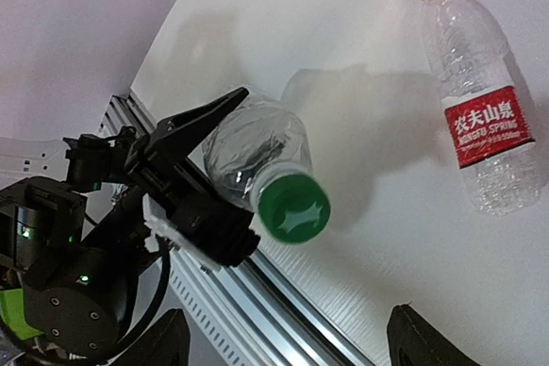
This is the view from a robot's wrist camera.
Destination is the red-label bottle. Moving the green cap at (293, 207) there: closer to the camera or farther from the camera? Answer in JSON.
=> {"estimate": "farther"}
In this photo, with respect to the green cap at (293, 207), does the red-label bottle appear left or right? Answer in JSON.
=> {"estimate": "right"}
On screen, is the green cap at (293, 207) positioned down or up compared with the red-label bottle? Answer in JSON.
=> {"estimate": "down"}
